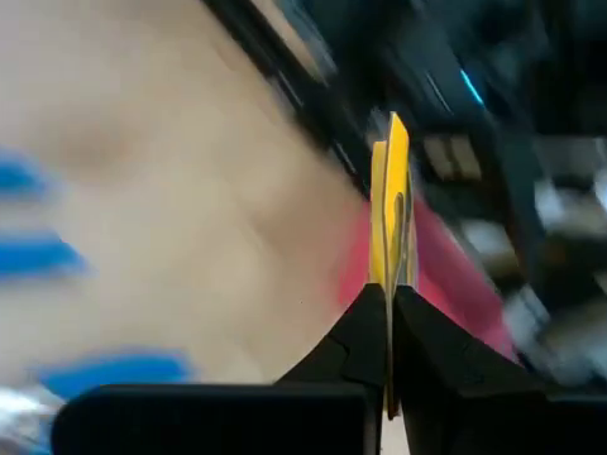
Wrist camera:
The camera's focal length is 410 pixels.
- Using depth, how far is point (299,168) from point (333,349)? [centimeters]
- approximately 42.1 cm
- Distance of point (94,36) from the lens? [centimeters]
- approximately 35.7 cm
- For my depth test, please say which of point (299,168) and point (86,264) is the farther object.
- point (299,168)
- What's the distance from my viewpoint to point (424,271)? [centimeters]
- approximately 56.5 cm
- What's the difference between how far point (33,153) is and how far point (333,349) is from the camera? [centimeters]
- approximately 20.4 cm
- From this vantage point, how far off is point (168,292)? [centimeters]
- approximately 28.9 cm
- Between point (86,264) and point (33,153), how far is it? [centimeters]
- approximately 7.9 cm
